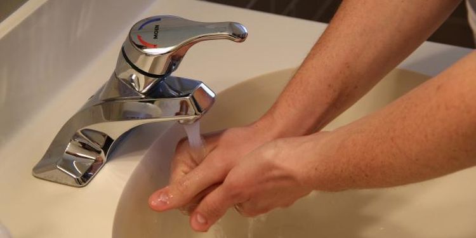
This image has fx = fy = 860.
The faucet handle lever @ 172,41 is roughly 5 centimetres across.
